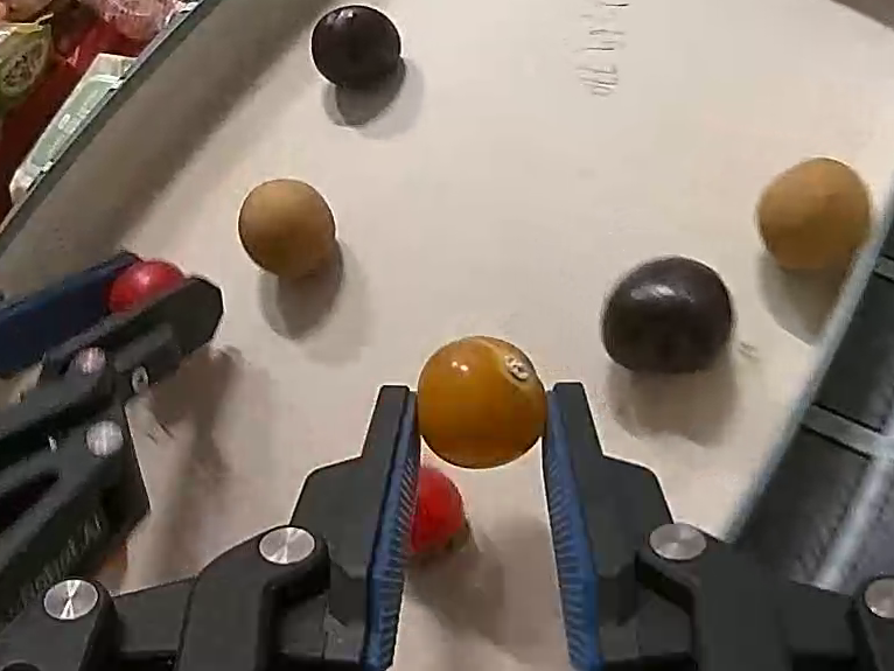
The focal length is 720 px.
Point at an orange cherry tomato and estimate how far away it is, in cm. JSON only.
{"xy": [482, 402], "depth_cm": 10.8}
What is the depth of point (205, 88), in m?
0.231
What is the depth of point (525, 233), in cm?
18.2
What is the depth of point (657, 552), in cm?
7.4
